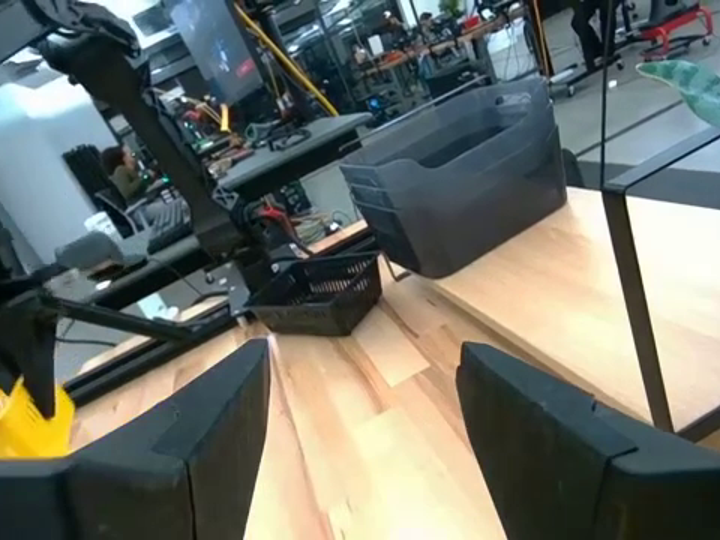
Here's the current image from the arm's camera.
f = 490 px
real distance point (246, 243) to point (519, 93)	390 mm
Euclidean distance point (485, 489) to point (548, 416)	267 mm
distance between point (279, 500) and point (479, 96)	483 mm
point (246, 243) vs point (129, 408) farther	point (246, 243)
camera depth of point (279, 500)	361 mm
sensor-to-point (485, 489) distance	308 mm
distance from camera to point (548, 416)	73 mm
